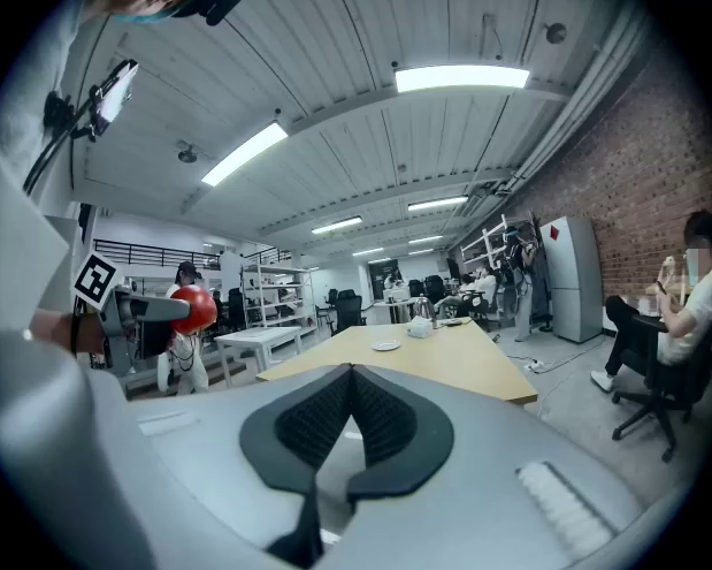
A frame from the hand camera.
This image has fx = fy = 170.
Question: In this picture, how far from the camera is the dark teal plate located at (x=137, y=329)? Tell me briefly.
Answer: I'd need a view that shows the dark teal plate, and this one doesn't.

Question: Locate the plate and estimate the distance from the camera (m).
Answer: (x=385, y=347), 0.87 meters

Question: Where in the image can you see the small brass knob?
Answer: This image doesn't seem to have a small brass knob in it.

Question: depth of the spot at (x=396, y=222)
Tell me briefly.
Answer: Its depth is about 4.69 meters.

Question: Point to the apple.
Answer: (x=193, y=309)

